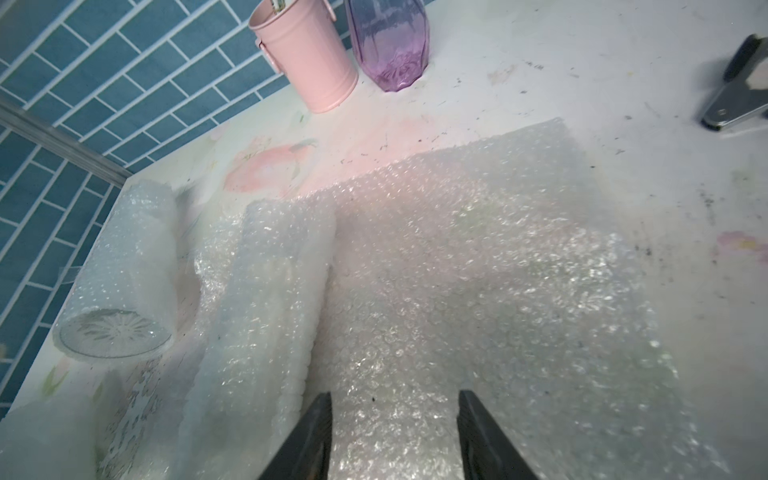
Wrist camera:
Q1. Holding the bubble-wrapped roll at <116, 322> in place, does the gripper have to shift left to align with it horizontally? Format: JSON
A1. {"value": true}

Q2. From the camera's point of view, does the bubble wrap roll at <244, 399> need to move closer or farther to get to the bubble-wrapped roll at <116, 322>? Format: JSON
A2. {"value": "farther"}

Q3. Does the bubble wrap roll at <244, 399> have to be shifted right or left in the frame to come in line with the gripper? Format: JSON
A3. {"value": "right"}

